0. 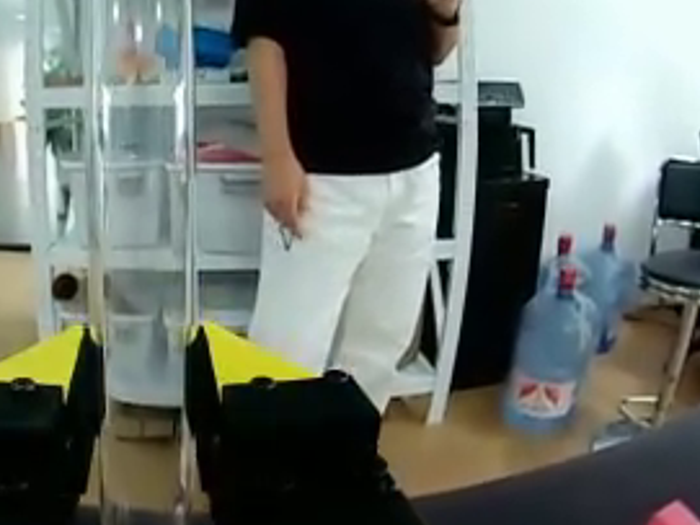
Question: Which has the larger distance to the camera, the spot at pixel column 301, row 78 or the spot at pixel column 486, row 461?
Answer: The spot at pixel column 486, row 461

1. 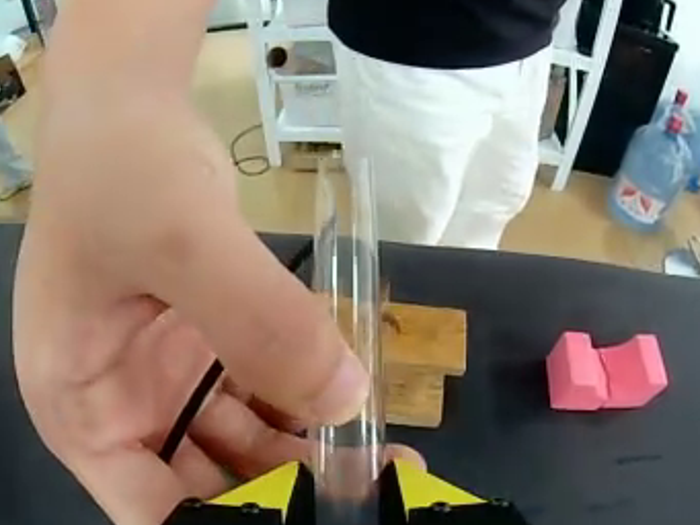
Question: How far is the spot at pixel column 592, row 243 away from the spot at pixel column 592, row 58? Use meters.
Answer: 0.67 m

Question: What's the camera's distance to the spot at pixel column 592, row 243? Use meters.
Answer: 1.41 m

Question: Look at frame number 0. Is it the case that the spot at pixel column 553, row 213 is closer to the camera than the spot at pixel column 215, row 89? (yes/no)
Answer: No

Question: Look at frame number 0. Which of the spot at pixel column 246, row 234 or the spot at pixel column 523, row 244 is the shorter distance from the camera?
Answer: The spot at pixel column 246, row 234

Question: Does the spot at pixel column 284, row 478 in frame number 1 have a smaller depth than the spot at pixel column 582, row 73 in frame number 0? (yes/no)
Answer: Yes

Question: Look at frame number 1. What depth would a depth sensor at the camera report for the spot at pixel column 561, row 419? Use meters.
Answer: 0.26 m

